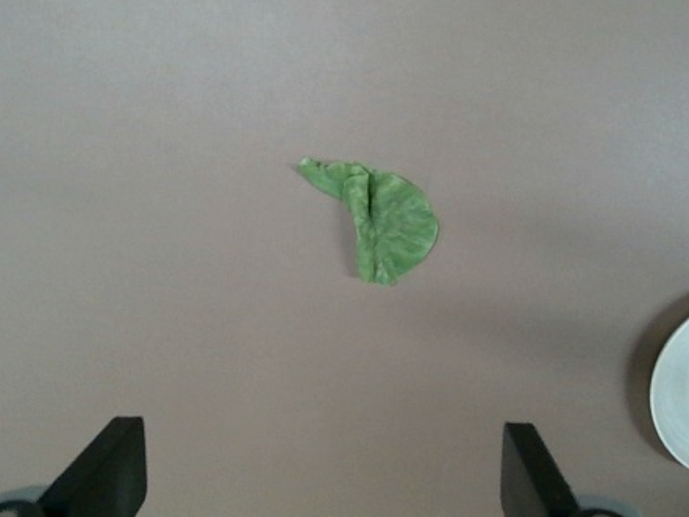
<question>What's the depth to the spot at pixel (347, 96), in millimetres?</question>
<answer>557 mm</answer>
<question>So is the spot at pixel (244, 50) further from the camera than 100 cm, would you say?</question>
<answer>no</answer>
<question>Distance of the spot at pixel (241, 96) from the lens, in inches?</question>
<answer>22.2 in</answer>
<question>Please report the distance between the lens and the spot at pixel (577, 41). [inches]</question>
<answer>20.9 in</answer>
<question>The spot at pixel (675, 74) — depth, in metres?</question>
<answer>0.530 m</answer>
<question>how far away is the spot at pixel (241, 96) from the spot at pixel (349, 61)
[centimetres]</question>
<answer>10.6 cm</answer>
